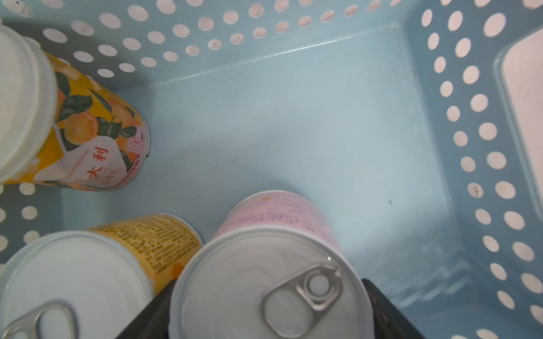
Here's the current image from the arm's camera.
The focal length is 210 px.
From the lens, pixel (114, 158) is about 13.0 cm away.
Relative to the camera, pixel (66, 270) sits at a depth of 9.2 cm.
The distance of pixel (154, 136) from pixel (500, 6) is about 20.8 cm.
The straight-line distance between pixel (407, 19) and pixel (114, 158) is 21.6 cm.
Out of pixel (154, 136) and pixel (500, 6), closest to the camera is pixel (500, 6).
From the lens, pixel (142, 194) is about 15.6 cm away.
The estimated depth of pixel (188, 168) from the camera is 15.6 cm.
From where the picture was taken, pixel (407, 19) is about 15.3 cm away.
